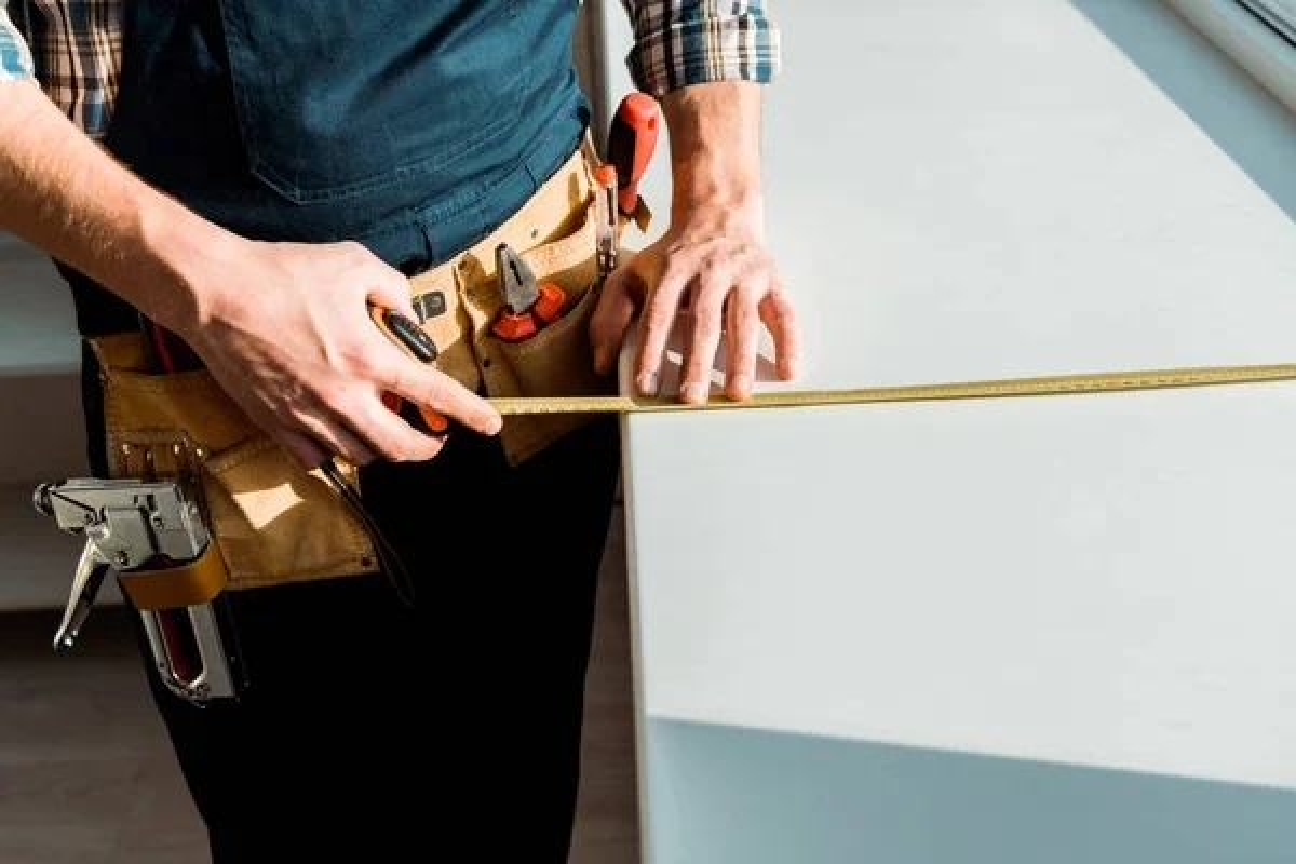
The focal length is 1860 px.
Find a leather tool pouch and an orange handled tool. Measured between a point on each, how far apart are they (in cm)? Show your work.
Leather tool pouch: at (301, 502), depth ≈ 107.1 cm
Orange handled tool: at (417, 353), depth ≈ 97.7 cm
Offset in the image plane ≈ 11.3 cm
Depth offset = 107.1 − 97.7 = 9.4 cm
Distance = √(offset in the image plane² + depth offset²) = √(11.3² + 9.4²) = 14.7 cm
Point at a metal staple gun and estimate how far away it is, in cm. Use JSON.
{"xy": [152, 575], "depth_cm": 107.8}
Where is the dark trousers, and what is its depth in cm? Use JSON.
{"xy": [415, 675], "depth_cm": 117.5}
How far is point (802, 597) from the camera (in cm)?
87.6
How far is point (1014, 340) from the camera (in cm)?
100.4
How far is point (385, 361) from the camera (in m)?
0.958
